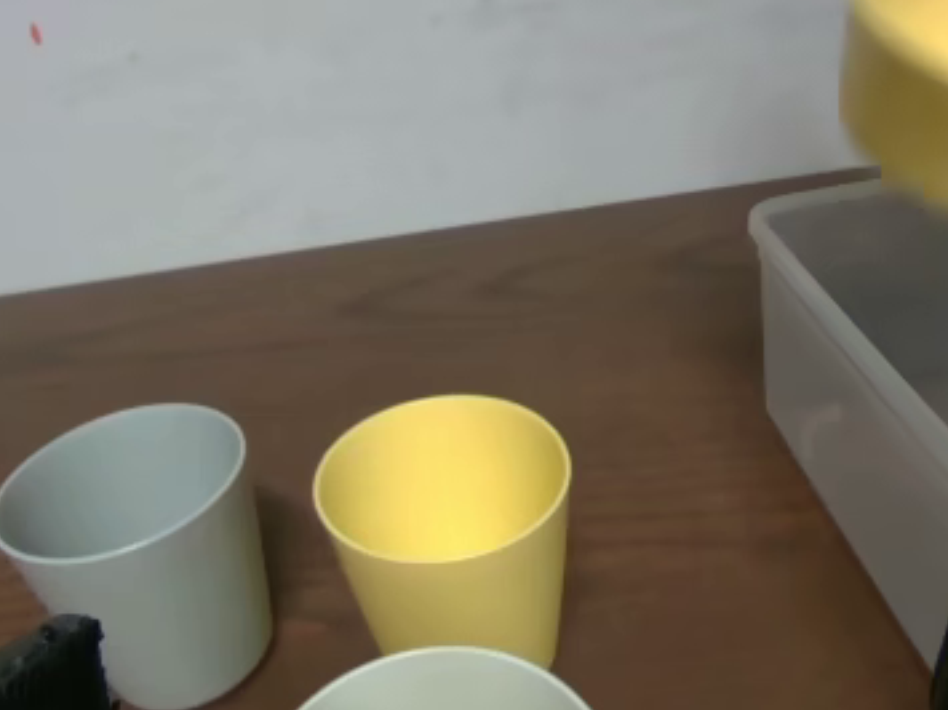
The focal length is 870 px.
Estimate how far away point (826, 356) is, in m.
0.307
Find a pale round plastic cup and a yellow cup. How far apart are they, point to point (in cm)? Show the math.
Pale round plastic cup: at (118, 521), depth ~ 30.5 cm
Yellow cup: at (439, 484), depth ~ 30.0 cm
Gap in the image plane ~ 11.5 cm
Depth gap = 30.5 - 30.0 = 0.5 cm
Distance = sqrt(gap in the image plane**2 + depth gap**2) = sqrt(11.5**2 + 0.5**2) = 11.5 cm
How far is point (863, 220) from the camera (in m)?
0.359
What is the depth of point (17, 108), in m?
0.522
